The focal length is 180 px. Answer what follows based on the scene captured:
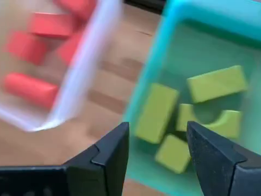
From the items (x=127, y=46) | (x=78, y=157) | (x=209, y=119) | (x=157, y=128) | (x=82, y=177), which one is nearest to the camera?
(x=82, y=177)

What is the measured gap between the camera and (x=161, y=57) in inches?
8.78

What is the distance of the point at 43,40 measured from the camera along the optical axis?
0.820 feet

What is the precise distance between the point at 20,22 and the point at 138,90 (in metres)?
0.219

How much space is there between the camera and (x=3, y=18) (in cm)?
27.2

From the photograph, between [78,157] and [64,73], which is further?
[64,73]

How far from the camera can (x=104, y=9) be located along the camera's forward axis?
0.183m

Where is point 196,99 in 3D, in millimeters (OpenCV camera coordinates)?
(73, 1, 190)

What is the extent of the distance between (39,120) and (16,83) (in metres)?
0.054

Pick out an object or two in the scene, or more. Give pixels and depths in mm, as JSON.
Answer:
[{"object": "yellow-green blocks", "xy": [213, 82], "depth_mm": 188}, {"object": "teal tray", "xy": [205, 44], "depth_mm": 218}]

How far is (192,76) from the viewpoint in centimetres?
21.7

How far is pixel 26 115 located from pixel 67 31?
125 mm

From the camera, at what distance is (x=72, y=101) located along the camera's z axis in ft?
0.661

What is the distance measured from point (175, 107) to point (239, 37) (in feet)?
0.379

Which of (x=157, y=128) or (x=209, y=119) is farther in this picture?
(x=209, y=119)

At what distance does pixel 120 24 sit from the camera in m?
0.241

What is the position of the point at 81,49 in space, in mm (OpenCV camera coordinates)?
(-47, -47, 174)

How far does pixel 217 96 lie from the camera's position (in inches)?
7.38
